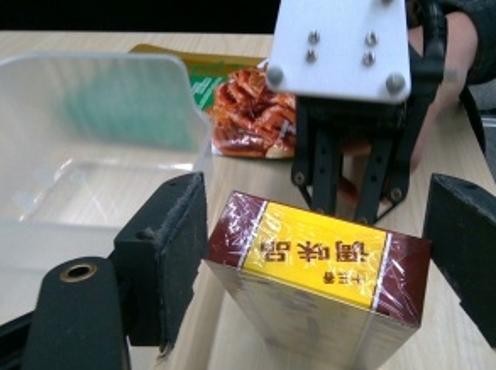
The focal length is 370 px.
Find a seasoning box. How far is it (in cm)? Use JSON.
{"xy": [319, 291], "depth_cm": 10.5}
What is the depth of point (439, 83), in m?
0.17
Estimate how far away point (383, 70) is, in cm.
13.3
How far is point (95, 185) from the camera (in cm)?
28.3
